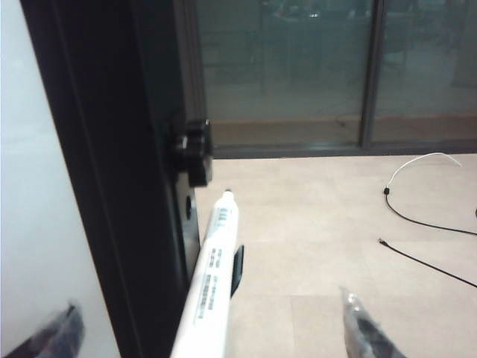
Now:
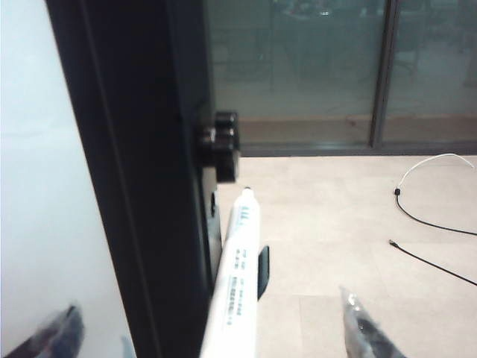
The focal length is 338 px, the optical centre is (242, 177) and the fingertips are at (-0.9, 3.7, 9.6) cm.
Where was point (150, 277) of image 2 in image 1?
[129, 276]
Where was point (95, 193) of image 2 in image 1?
[76, 199]
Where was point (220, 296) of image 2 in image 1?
[194, 292]
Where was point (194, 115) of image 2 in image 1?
[166, 126]
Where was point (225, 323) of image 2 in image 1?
[197, 317]
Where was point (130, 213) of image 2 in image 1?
[109, 217]
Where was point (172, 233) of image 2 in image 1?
[148, 234]
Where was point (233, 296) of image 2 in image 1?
[206, 292]
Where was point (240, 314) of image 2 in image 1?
[211, 308]
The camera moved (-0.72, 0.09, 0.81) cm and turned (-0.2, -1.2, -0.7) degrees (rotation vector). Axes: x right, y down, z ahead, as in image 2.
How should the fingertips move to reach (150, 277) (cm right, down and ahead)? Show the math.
In image 1: (129, 276)
Lens distortion: small
Without the rotation = (129, 276) rotated by (0.2, 1.2, 0.7) degrees = (136, 273)
Disparity in x = 136 - 150 = -14 px
Pixels from centre = 136 - 242 = -106 px
Depth = (focal length · move right - pixels from centre · move ahead) / disparity = (338 · (-0.72) - (-106) · 0.81) / (-14) = (-243.36 - (-85.86)) / (-14) = -157.5 / (-14) = 11.2 cm
Right of the camera = (x - centre x) · depth / focal length = (150 - 242) · 11.2 / 338 = -3.0 cm
Down from the camera = (y - centre y) · depth / focal length = (277 - 177) · 11.2 / 338 = 3.3 cm
From the fingertips = (right, down, depth) - fingertips = (-3.0, 3.3, 11.2) - (-0.9, 3.7, 9.6) = (-2.1, -0.4, 1.6) cm
Would closing now pinch that exact spot? no
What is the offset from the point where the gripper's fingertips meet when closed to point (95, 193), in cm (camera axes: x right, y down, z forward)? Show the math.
In image 1: (76, 199)
Lens distortion: small
Without the rotation = (76, 199) rotated by (0.2, 1.2, 0.7) degrees = (84, 196)
Disparity in x = 84 - 95 = -11 px
Pixels from centre = 84 - 242 = -158 px
Depth = (focal length · move right - pixels from centre · move ahead) / disparity = (338 · (-0.72) - (-158) · 0.81) / (-11) = (-243.36 - (-127.98)) / (-11) = -115.38 / (-11) = 10.5 cm
Right of the camera = (x - centre x) · depth / focal length = (95 - 242) · 10.5 / 338 = -4.6 cm
Down from the camera = (y - centre y) · depth / focal length = (193 - 177) · 10.5 / 338 = 0.5 cm
From the fingertips = (right, down, depth) - fingertips = (-4.6, 0.5, 10.5) - (-0.9, 3.7, 9.6) = (-3.7, -3.2, 0.9) cm
Would closing now pinch that exact spot? no
